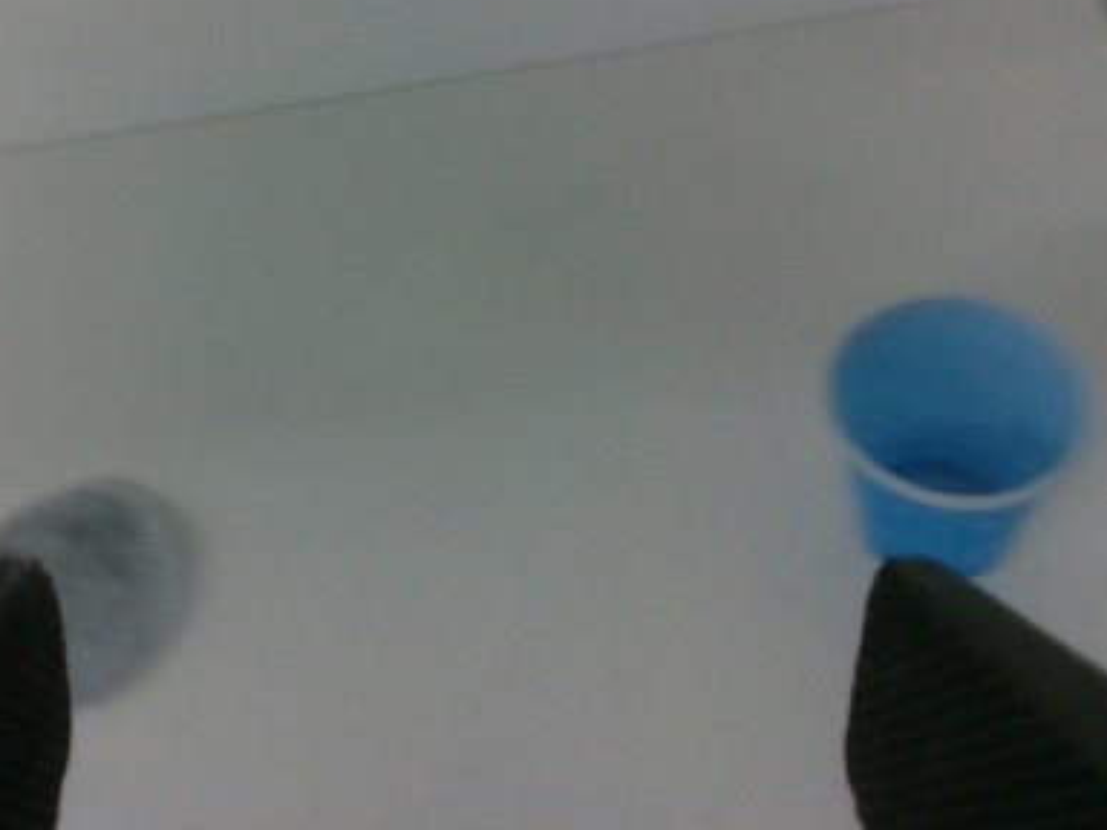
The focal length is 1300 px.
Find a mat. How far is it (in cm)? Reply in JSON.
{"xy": [105, 586], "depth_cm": 48.4}
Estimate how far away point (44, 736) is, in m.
0.11
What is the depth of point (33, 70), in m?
0.61
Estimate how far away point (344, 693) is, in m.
0.44
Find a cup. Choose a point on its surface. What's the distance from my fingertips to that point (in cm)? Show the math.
Where the fingertips would meet: at (450, 669), depth ≈ 11.9 cm
Cup: at (958, 433), depth ≈ 41.7 cm
Ahead = object depth − fingertip depth = 41.7 − 11.9 = 29.8 cm
Right of the fingertips ≈ 18.0 cm
Down from the fingertips ≈ 0.5 cm
Straight-line distance = √(ahead² + right² + down²) = √(29.8² + 18.0² + 0.5²) = 34.8 cm
